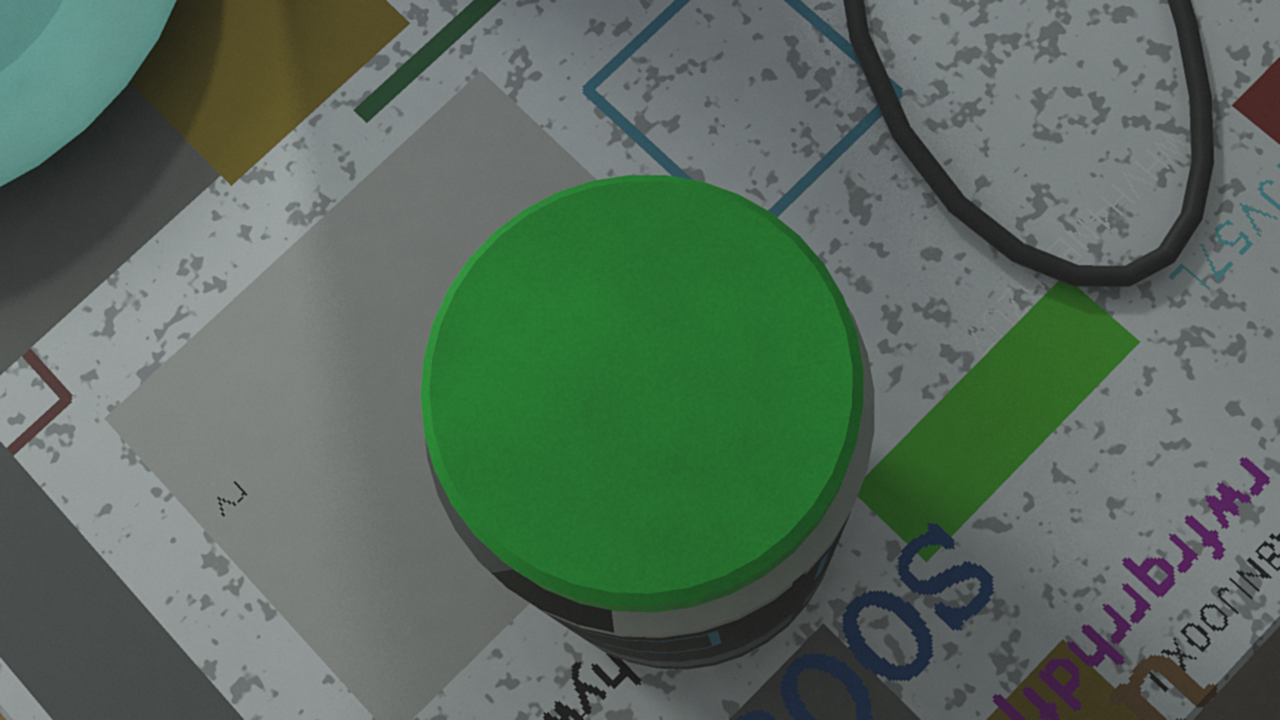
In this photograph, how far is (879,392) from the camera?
0.406 metres

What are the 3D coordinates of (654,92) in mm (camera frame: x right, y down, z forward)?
(4, -76, 432)

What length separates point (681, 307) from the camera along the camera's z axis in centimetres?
26.2

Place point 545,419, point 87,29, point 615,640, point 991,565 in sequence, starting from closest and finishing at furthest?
1. point 545,419
2. point 615,640
3. point 991,565
4. point 87,29

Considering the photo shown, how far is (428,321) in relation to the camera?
1.378ft

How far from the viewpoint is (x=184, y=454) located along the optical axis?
415mm

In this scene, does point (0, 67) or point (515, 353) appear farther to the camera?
point (0, 67)

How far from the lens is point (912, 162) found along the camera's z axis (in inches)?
16.45

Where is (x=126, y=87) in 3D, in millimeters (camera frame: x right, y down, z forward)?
(-150, -80, 444)

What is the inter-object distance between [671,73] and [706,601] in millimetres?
212

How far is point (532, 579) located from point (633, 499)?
22mm

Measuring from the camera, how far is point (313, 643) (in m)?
0.400

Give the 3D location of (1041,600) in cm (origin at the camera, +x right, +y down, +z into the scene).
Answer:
(10.3, 6.2, 39.0)

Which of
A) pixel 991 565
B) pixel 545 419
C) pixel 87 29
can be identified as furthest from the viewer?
pixel 87 29

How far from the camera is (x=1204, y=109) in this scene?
1.356 feet

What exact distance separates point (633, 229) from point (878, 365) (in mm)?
158

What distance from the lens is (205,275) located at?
0.428m

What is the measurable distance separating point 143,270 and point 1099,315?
26.5 centimetres

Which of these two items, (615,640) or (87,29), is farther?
(87,29)

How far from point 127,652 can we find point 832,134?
0.237 m

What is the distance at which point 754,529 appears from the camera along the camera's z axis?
25.2cm

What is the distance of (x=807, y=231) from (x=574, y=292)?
0.166 meters

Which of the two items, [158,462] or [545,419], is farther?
[158,462]
